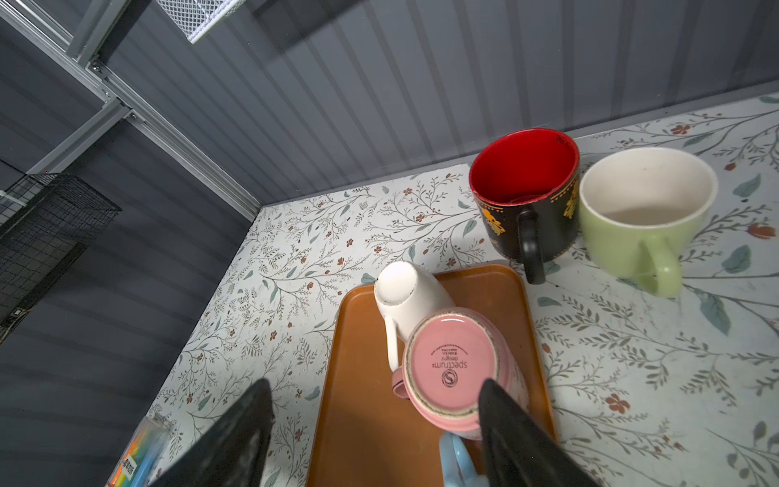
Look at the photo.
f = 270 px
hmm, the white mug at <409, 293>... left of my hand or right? Right, that's it.
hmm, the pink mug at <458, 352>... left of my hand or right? Right, that's it.
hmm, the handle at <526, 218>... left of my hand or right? Right, that's it.
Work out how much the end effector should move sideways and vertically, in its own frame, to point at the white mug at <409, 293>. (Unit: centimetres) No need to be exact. Move 4 centimetres right and 9 centimetres down.
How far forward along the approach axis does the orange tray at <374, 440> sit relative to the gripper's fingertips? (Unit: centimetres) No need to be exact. 12 centimetres.
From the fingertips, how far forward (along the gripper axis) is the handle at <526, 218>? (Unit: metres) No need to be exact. It's 0.18 metres.
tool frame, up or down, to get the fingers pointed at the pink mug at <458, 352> You'd move down.
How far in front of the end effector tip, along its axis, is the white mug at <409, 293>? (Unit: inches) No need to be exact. 6 inches forward.
